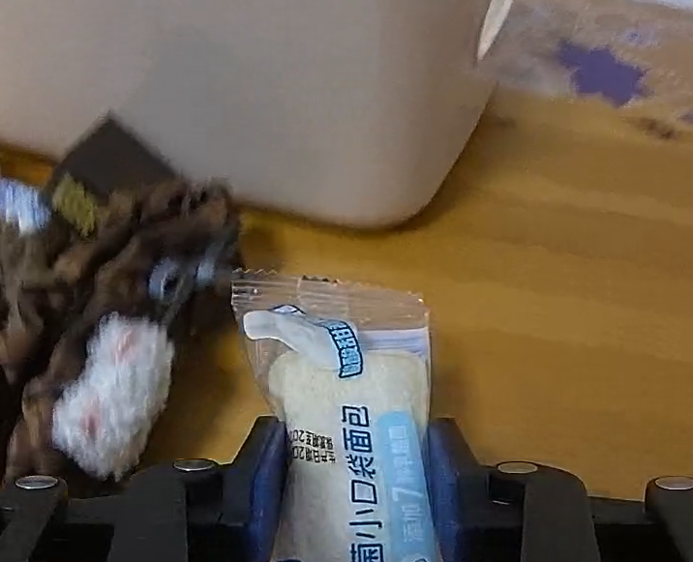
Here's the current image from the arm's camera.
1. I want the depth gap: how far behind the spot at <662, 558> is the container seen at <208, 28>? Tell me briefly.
Estimated 0.149 m.
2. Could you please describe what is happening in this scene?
A black gripper is positioned around a clear packet with blue Chinese lettering, above a wooden surface. To the left is a fuzzy brown item with a white and pink patch, and a large beige object stands behind. A purple splotch-like shape is visible at the upper right.
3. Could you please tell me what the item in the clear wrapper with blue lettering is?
A packaged bread snack
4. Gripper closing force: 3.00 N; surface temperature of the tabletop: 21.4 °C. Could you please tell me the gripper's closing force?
3.00 N
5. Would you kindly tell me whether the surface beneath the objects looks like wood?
Yes, it does.
